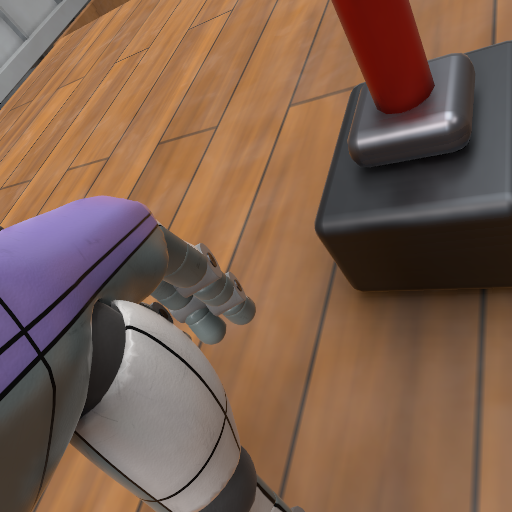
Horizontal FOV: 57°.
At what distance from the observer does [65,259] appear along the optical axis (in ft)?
0.281

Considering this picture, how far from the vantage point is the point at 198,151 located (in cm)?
44.6

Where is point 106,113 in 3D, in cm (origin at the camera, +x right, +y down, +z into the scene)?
(-20.2, -19.3, 64.2)

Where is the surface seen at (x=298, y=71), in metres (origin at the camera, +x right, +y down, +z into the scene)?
(0.039, -0.171, 0.439)

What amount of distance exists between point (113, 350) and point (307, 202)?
0.251 meters

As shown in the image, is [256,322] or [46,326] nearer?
[46,326]

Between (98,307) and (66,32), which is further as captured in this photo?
(66,32)

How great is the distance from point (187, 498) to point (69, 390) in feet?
0.134

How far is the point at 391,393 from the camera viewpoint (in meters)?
0.215

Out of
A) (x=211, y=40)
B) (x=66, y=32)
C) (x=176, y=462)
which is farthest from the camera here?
(x=66, y=32)

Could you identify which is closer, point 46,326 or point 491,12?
point 46,326

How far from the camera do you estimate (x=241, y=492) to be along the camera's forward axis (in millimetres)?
104

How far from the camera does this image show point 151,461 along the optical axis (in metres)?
0.090

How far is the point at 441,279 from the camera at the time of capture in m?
0.220

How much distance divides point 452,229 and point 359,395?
88 millimetres

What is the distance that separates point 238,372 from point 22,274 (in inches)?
8.06

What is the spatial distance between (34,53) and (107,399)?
4.431 meters

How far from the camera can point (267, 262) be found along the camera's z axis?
308 millimetres

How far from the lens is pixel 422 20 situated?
0.385 metres

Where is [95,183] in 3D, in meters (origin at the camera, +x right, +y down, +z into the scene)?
(-0.177, -0.080, 0.522)

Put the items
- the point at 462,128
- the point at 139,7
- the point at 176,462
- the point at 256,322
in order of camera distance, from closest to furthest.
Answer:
the point at 176,462 → the point at 462,128 → the point at 256,322 → the point at 139,7

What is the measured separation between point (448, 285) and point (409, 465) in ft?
0.269

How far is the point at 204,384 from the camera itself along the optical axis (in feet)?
0.315
